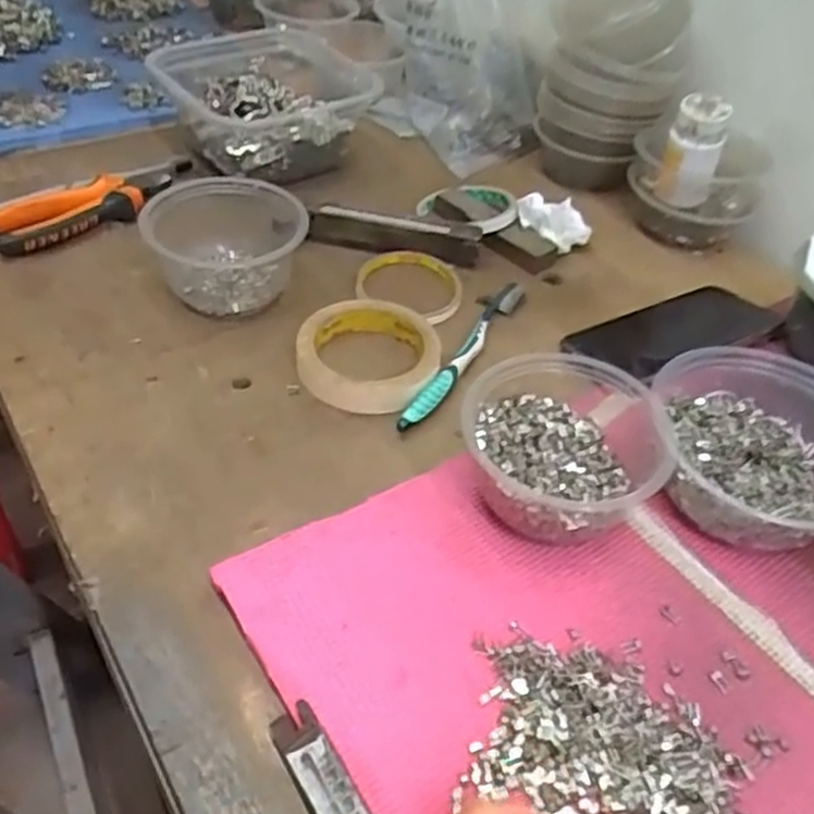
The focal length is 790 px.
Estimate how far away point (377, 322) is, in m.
0.546
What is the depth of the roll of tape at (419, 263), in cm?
63.0
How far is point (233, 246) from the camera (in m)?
0.574
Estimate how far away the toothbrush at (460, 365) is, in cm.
57.0
